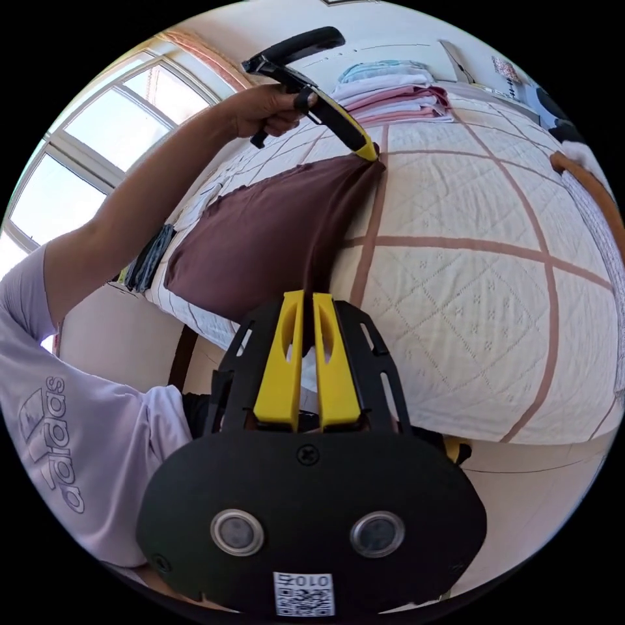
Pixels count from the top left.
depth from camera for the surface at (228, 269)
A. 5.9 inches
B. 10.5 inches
B.
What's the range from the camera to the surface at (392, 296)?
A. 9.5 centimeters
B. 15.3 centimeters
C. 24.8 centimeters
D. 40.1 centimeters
B.
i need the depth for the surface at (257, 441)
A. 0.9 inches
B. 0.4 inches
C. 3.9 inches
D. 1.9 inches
D.
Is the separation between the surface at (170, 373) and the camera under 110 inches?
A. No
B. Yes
B.
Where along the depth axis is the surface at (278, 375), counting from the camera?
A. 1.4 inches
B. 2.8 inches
B.
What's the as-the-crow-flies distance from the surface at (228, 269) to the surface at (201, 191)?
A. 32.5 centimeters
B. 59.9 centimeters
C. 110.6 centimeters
C.
